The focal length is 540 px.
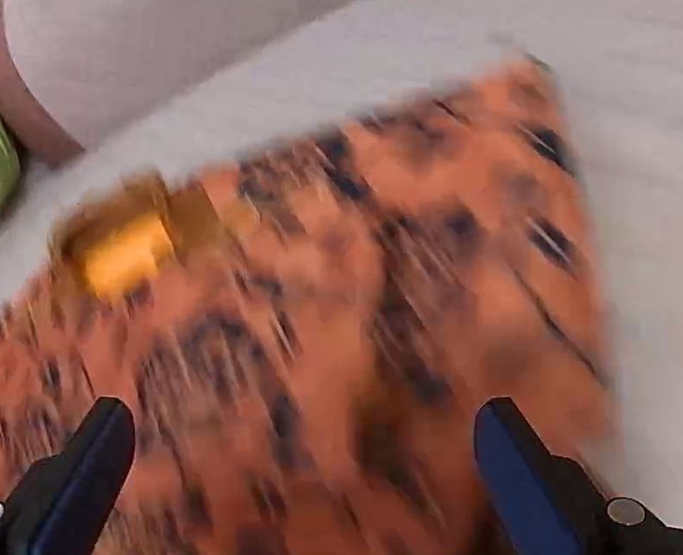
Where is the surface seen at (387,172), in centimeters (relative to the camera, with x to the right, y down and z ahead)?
(2.4, -5.4, 27.3)

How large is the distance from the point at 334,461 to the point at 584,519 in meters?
0.135

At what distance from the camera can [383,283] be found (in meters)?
0.241

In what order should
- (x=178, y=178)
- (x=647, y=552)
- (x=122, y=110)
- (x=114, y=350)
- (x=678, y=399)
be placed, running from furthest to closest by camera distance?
(x=122, y=110), (x=178, y=178), (x=114, y=350), (x=678, y=399), (x=647, y=552)

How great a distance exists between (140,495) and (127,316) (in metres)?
0.119

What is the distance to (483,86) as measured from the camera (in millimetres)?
274

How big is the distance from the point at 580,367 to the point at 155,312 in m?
0.231

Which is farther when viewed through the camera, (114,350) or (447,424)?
(114,350)

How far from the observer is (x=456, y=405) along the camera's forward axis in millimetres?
193

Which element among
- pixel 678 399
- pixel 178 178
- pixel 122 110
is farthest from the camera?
pixel 122 110

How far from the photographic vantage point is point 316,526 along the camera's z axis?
0.187m

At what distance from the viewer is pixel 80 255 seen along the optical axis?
1.153 feet

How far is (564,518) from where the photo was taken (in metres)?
0.078

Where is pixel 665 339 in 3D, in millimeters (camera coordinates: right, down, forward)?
(125, 25, 178)

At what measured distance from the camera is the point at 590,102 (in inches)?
9.85

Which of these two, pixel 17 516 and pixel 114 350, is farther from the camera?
pixel 114 350

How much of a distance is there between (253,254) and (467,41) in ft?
0.652

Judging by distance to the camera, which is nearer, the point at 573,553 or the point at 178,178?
the point at 573,553

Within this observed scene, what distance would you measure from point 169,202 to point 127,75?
234 mm

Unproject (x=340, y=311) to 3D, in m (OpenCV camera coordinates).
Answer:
(-0.001, 0.016, 0.244)

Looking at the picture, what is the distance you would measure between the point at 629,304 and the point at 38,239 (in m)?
0.513

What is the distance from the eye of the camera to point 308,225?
28.2cm

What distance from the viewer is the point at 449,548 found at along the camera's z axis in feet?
0.525
